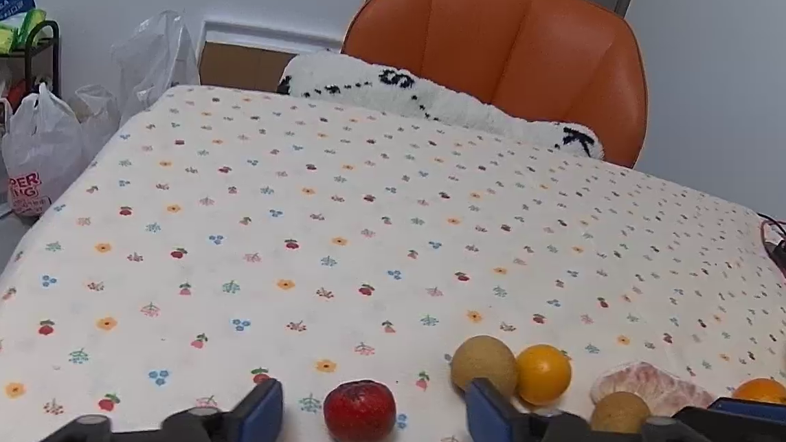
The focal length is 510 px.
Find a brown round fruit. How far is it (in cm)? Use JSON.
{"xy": [481, 362], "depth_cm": 18.9}
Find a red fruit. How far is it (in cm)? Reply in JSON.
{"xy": [361, 412], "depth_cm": 15.7}
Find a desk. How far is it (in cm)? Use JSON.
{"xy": [315, 194], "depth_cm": 29.4}
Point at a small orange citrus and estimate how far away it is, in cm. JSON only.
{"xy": [543, 372], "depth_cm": 19.4}
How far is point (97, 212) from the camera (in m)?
0.232
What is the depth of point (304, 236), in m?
0.259
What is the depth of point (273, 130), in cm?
35.4
